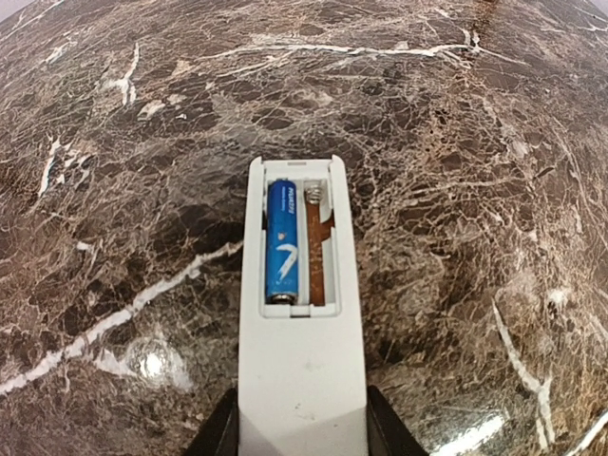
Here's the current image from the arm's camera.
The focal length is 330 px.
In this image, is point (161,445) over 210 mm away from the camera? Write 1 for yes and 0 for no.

0

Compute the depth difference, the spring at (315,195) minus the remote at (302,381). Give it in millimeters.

approximately 38 mm

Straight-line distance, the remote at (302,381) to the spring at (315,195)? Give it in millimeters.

approximately 65 mm

